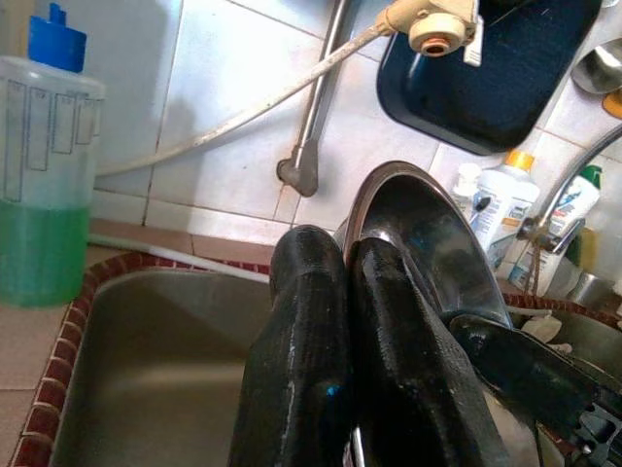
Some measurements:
depth reading for point (320, 170): 21.0 inches
point (274, 199) behind point (320, 277) (depth): 17.8 inches
spatial distance point (286, 207) to point (320, 170): 2.7 inches
nearer the camera, point (24, 396) or point (169, 393): point (24, 396)
